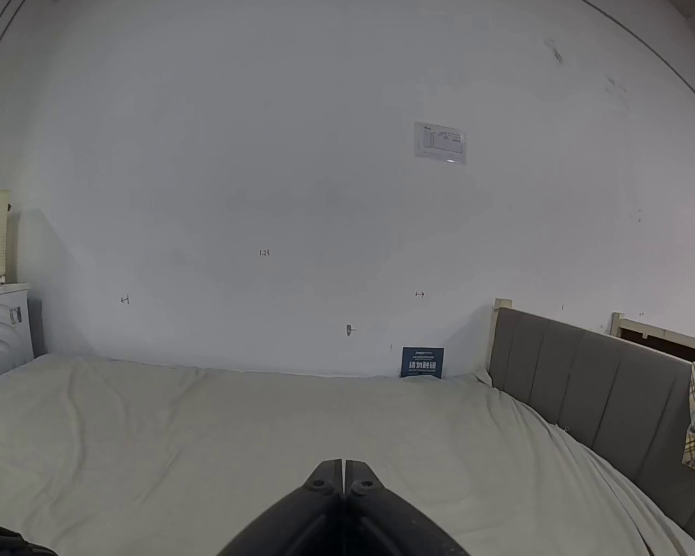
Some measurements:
What is the depth value of pixel (389,106)?
=> 46.1 inches.
Depth of pixel (514,130) from the viewer?
=> 47.6 inches.
What depth would a depth sensor at the camera report for pixel (365,370)?
=> 46.7 inches.
Looking at this photo, is pixel (465,194) or pixel (465,514) farther from where the picture was taken?
=> Pixel (465,194).
How far is pixel (217,157) from where the picture was taken?
=> 44.7 inches.
